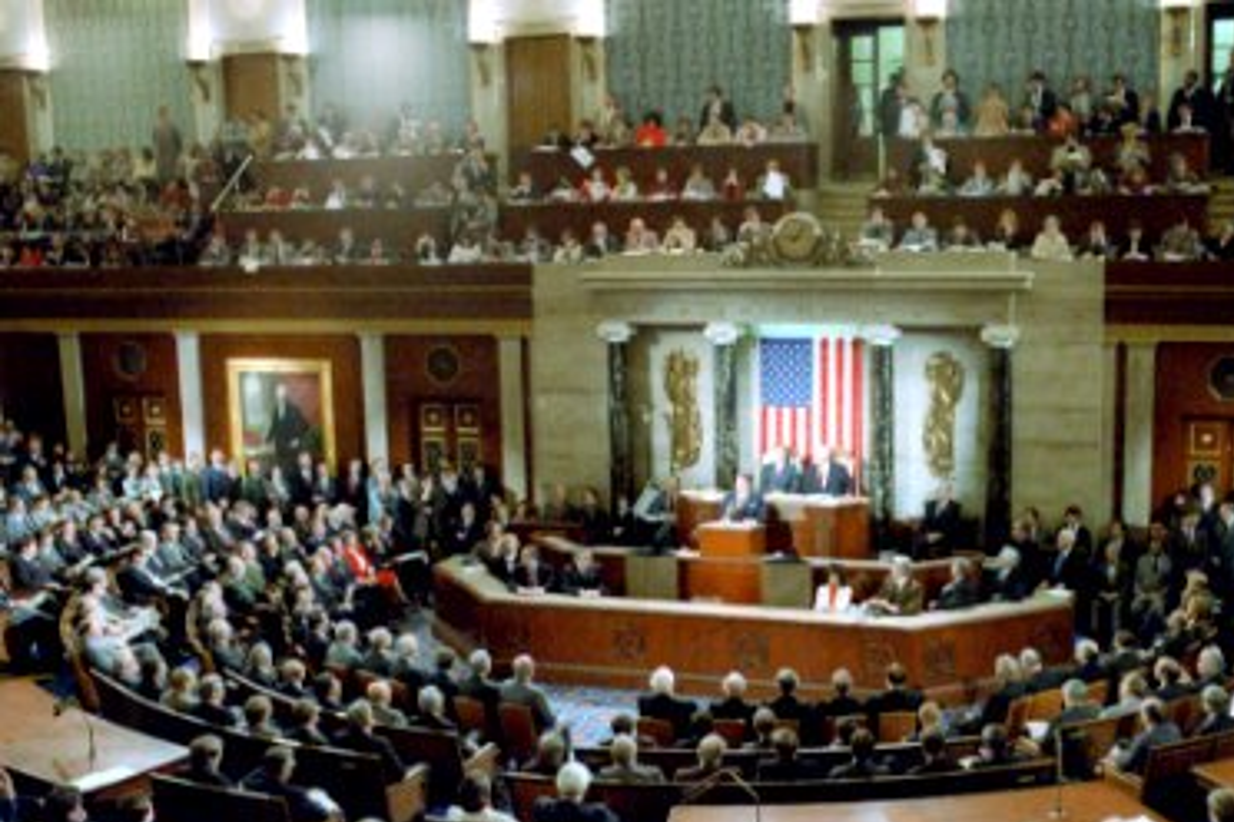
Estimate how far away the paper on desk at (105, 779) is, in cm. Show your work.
Endpoints: (71, 786), (130, 768)
True span ~ 37.4 cm
Span in pixels = sqrt((130 - 71)**2 + (786 - 768)**2) = 62 px
Focal length ~ 1550 px
Depth = focal length * true span / span in pixels = 1550 * 37.4 / 62 = 935.0 cm
